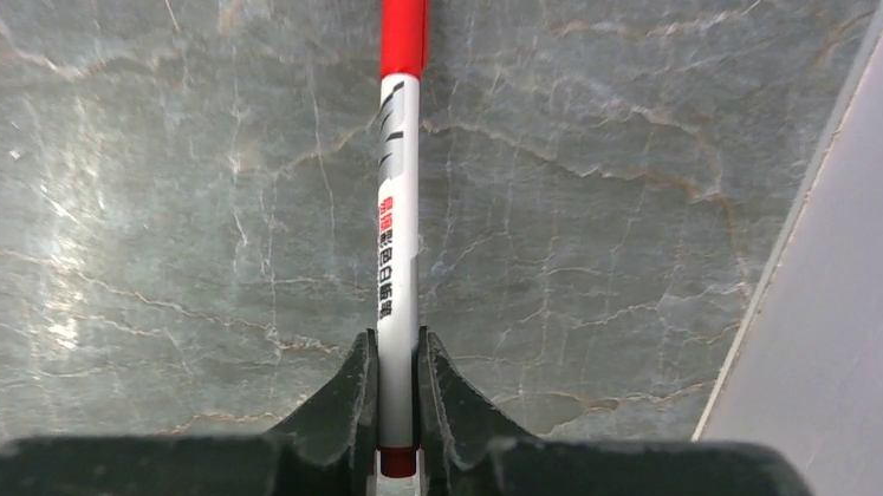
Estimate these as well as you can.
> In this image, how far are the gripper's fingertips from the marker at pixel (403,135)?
About 2.3 in straight-line.
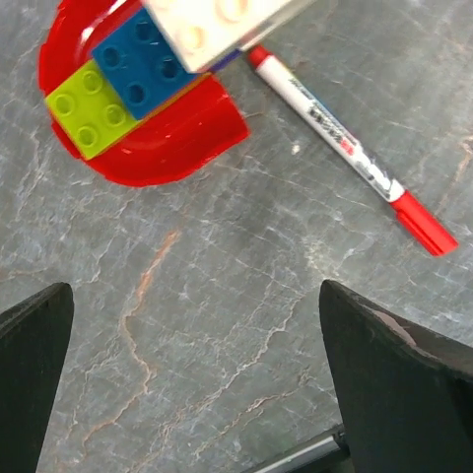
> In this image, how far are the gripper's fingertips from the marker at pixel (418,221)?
About 5.2 in straight-line.
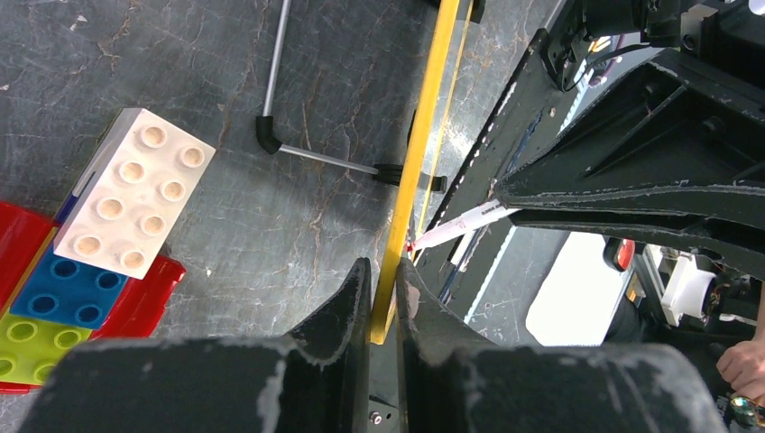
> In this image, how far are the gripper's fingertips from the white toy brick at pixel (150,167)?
About 4.0 in straight-line.
